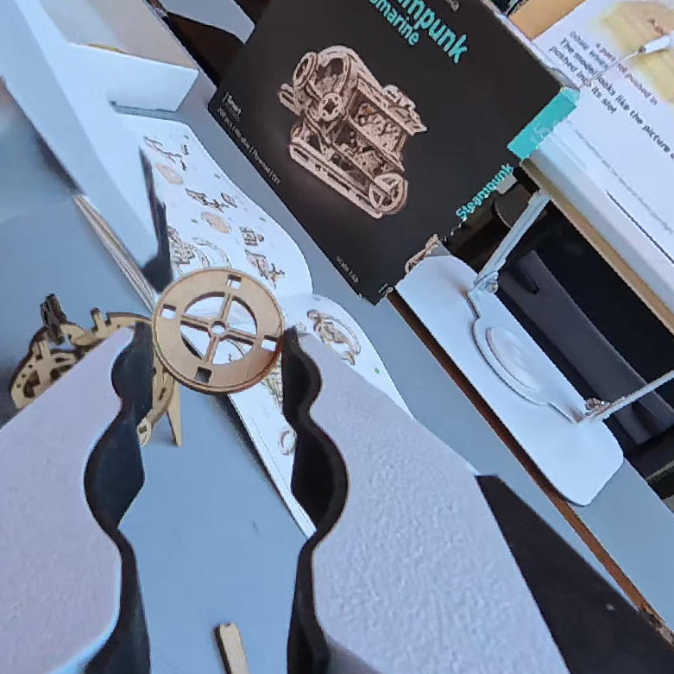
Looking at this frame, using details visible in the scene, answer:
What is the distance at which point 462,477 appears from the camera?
0.096m

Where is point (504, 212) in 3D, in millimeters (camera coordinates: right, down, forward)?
(307, -232, 1440)

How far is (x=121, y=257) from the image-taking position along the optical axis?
13.16 inches

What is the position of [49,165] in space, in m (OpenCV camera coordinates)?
(-0.080, -0.047, 0.186)

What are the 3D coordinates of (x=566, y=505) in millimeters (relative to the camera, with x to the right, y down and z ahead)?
(150, 116, 492)

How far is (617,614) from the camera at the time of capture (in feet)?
0.257

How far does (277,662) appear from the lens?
0.803 ft

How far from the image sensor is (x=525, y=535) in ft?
0.287

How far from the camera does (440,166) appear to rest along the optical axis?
17.57 inches

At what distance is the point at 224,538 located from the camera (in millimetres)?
266

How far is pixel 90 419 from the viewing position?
99mm

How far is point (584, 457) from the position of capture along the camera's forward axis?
0.556 m
